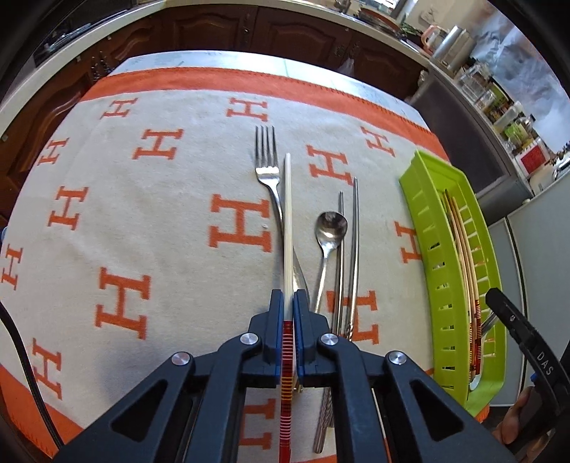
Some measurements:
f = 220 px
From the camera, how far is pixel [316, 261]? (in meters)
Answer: ~0.168 meters
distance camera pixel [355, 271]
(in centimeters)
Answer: ~16.9 centimeters
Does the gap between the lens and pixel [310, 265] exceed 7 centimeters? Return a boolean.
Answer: True
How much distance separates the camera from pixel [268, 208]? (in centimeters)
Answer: ~17.4 centimeters
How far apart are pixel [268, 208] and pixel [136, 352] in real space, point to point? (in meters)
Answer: ~0.148 meters
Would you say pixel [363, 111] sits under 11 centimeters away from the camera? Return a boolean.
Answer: False
